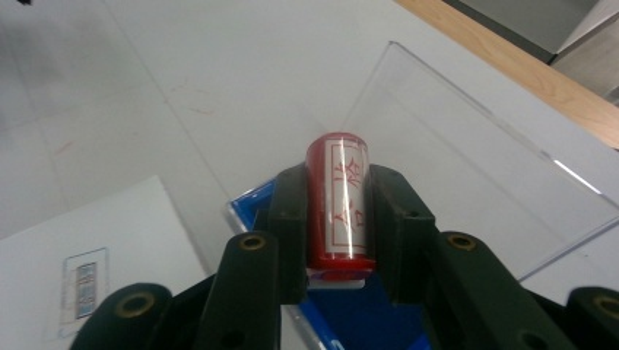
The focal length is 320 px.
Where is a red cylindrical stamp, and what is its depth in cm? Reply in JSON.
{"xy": [340, 258], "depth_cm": 8.5}
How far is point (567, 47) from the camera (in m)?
1.39
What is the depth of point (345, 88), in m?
0.29
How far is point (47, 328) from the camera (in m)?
0.16
